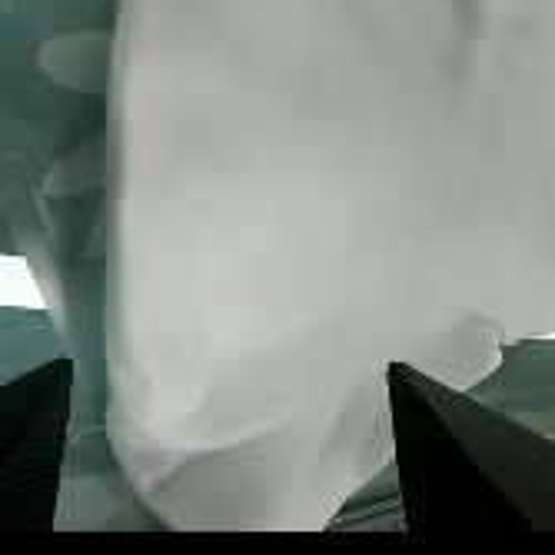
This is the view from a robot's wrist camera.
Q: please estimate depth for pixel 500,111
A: 0.287 meters
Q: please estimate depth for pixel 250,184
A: 0.219 meters
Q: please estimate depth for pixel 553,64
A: 0.293 meters
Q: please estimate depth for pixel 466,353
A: 0.406 meters
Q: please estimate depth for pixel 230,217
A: 0.222 meters
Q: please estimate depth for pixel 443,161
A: 0.281 meters
